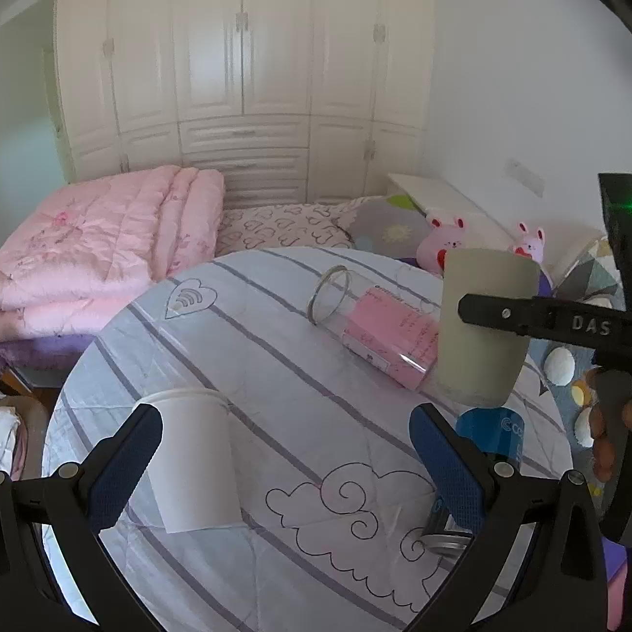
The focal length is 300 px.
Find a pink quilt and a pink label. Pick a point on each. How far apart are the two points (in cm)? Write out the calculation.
Pink quilt: pixel (102, 240), depth: about 77.0 cm
Pink label: pixel (386, 330), depth: about 24.3 cm
Gap across the image: about 68.5 cm
Depth gap = 77.0 - 24.3 = 52.7 cm
Distance = sqrt(gap across the image^2 + depth gap^2) = sqrt(68.5^2 + 52.7^2) = 86.4 cm
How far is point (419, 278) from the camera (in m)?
0.381
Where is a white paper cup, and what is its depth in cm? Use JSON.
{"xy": [191, 466], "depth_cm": 16.2}
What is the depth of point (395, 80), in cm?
130.2
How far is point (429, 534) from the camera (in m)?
0.145
